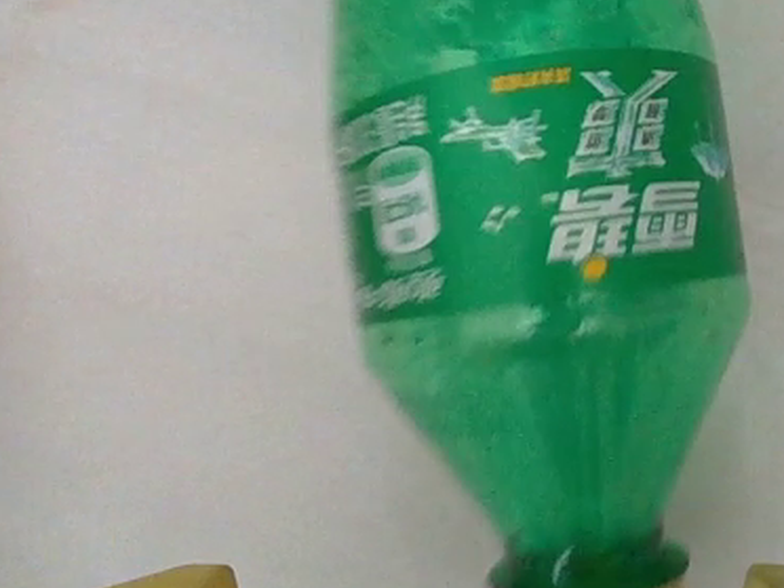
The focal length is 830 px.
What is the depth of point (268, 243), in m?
0.172
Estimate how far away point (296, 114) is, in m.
0.171
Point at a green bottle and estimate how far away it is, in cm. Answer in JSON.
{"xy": [525, 207], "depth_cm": 10.3}
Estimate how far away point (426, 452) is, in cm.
16.8
